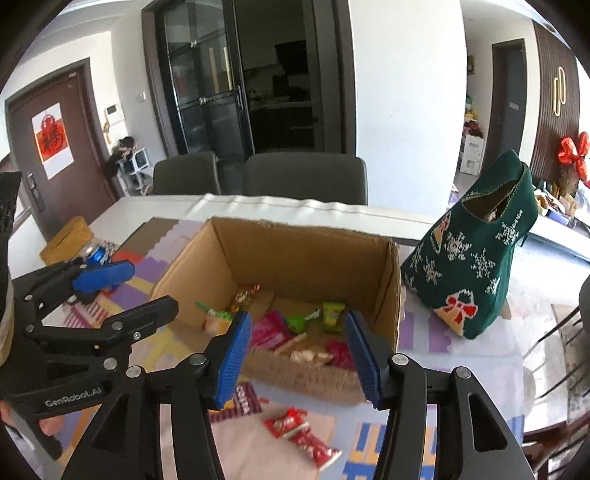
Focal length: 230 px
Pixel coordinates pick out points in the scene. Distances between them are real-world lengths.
I want to know how far the spot at pixel 276,271 is from the spot at pixel 333,362.
Answer: Straight line: 14.4 centimeters.
What's the camera's distance to the spot at pixel 103,253?
Answer: About 36.3 centimeters from the camera.
For this image, is the camera closer to the spot at pixel 235,84 or not, when compared with the spot at pixel 276,271? Answer yes or no.
Answer: No.
From this vantage point, how far off is the spot at pixel 333,362?
Answer: That's 26.8 centimeters.
Give me the range from the camera to the spot at pixel 413,331.
Answer: 29.4 centimeters.
